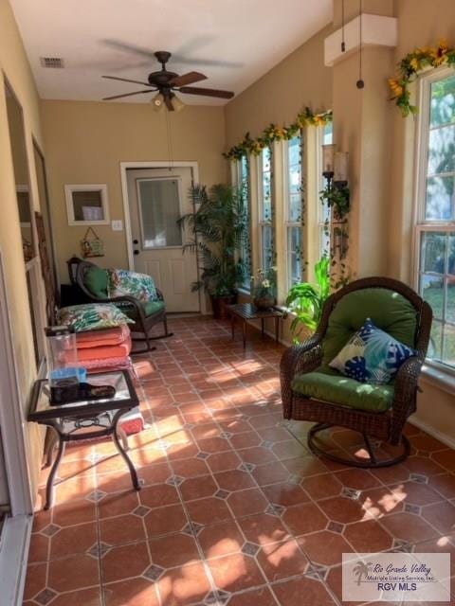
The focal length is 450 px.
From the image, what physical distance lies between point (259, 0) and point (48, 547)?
353cm

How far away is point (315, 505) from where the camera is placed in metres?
2.21

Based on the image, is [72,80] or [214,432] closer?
[214,432]

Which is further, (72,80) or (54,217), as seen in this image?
(54,217)

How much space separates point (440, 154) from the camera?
2.71m

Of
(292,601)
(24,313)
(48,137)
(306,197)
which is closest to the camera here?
(292,601)

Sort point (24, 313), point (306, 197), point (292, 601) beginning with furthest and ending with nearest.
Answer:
point (306, 197), point (24, 313), point (292, 601)

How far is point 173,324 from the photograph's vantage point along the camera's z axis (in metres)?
5.96

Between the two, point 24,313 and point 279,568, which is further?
point 24,313

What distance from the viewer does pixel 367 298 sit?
2.84 m

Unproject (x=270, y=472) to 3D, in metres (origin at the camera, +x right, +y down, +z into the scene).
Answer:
(0.24, 0.94, 2.50)

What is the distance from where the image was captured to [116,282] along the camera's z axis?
5215 millimetres

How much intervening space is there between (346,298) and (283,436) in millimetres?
977

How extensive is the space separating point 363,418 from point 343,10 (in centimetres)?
259

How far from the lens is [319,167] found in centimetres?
399

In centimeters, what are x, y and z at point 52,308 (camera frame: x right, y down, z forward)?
(-167, 5, 432)

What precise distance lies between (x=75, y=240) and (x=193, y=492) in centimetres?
419

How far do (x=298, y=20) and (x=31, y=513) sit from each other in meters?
3.75

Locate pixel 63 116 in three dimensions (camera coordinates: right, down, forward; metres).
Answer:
(-1.98, -2.25, 5.45)

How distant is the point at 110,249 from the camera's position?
5871mm

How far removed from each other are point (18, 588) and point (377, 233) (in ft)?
9.06

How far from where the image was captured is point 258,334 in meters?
5.27

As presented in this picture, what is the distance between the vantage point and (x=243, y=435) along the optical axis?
2934 mm
